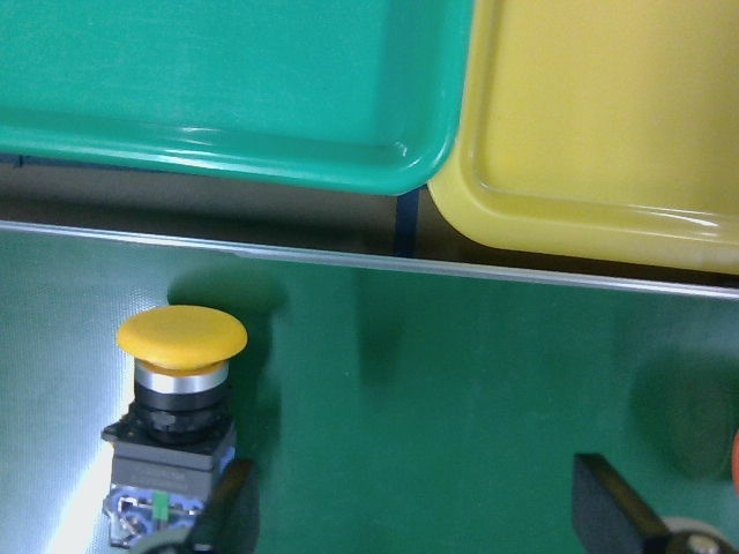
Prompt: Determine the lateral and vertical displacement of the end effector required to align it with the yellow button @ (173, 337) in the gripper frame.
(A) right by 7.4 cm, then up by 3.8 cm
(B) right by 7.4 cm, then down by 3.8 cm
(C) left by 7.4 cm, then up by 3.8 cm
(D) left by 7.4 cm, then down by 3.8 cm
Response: (C) left by 7.4 cm, then up by 3.8 cm

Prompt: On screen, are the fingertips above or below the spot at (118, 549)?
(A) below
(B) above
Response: (B) above

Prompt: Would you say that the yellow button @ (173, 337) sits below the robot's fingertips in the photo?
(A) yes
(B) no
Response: (B) no

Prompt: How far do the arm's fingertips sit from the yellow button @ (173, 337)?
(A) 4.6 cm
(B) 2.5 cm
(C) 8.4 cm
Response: (C) 8.4 cm

